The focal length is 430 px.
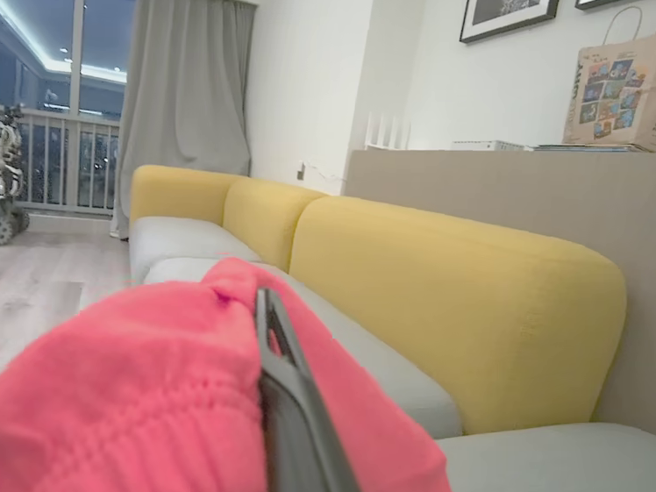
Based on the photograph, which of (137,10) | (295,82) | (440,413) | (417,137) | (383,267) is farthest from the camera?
(137,10)

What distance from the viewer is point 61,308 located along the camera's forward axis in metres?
1.823

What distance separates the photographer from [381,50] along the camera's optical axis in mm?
2138

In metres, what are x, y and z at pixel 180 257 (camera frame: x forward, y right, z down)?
(1.691, -0.590, 0.050)

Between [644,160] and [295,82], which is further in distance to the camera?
[295,82]

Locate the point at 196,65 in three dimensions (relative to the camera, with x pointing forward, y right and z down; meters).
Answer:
(3.408, -1.065, -1.472)

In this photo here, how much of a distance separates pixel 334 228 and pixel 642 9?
3.541 feet

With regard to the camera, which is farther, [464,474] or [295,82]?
[295,82]

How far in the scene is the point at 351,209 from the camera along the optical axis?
1.573 m

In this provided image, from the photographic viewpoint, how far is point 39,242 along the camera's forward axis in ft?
9.303

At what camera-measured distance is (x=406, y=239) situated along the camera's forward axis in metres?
1.238

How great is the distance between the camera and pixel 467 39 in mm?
1928

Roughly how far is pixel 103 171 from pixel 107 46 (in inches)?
41.09

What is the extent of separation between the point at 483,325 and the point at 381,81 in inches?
60.08

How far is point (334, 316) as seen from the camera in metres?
1.288

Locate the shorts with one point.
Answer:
[108,410]

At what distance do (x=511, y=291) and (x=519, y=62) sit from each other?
112.9 cm

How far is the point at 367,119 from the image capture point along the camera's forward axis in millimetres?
2157
